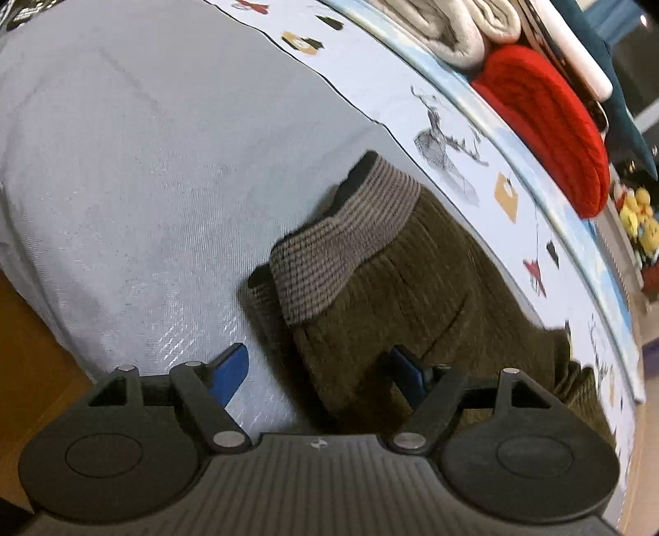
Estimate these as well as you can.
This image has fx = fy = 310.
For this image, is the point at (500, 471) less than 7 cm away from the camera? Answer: yes
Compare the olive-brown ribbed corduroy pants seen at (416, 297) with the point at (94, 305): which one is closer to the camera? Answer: the point at (94, 305)
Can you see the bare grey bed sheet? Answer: yes
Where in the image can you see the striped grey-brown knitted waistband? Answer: (342, 243)
